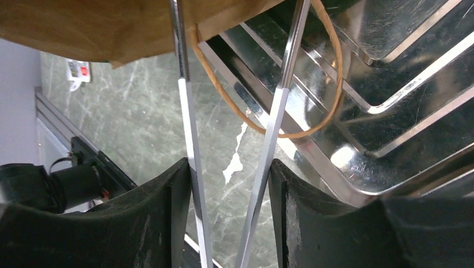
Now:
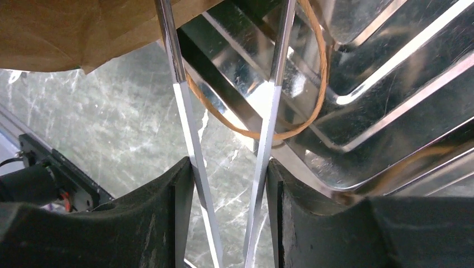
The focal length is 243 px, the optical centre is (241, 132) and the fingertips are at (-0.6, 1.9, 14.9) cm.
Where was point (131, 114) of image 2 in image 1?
[175, 120]
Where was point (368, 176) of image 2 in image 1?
[399, 181]
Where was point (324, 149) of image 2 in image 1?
[357, 154]
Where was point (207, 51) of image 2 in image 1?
[247, 60]
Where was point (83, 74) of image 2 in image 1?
[135, 84]
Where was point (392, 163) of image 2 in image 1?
[423, 169]
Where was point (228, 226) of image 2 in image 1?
[259, 228]
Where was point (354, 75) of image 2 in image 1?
[386, 87]
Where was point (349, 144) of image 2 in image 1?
[381, 151]
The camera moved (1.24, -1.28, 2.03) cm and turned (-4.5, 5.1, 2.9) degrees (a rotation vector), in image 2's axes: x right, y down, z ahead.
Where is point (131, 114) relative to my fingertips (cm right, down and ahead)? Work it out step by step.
In image 1: (175, 120)
Lens distortion: small
Without the rotation = (175, 120) rotated by (4.5, -5.1, -2.9) degrees = (150, 104)
Disparity in x = 150 − 131 = 19 px
Pixels from centre = 150 − 241 = -91 px
Depth = (focal length × move right − pixels from centre × move ahead) / disparity = (243 × 1.24 − (-91) × 2.03) / 19 = (301.32 − (-184.73)) / 19 = 486.05 / 19 = 25.6 cm
Right of the camera = (x − centre x) × depth / focal length = (131 − 241) × 25.6 / 243 = -11.6 cm
Down from the camera = (y − centre y) × depth / focal length = (114 − 132) × 25.6 / 243 = -1.9 cm
Offset = (right, down, depth) − fingertips = (-11.6, -1.9, 25.6) − (-0.6, 1.9, 14.9) = (-11.0, -3.8, 10.7) cm
Between the fingers? no
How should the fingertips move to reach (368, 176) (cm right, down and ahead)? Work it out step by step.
In image 1: (399, 181)
Lens distortion: small
Without the rotation = (399, 181) rotated by (4.5, -5.1, -2.9) degrees = (370, 152)
Disparity in y = 152 − 176 = -24 px
Pixels from centre = 152 − 132 = 20 px
Depth = (focal length × move down − pixels from centre × move ahead) / disparity = (243 × (-1.28) − 20 × 2.03) / (-24) = (-311.04 − 40.6) / (-24) = -351.64 / (-24) = 14.7 cm
Right of the camera = (x − centre x) × depth / focal length = (368 − 241) × 14.7 / 243 = 7.7 cm
Down from the camera = (y − centre y) × depth / focal length = (176 − 132) × 14.7 / 243 = 2.7 cm
Offset = (right, down, depth) − fingertips = (7.7, 2.7, 14.7) − (-0.6, 1.9, 14.9) = (8.3, 0.8, -0.2) cm
Between the fingers? no
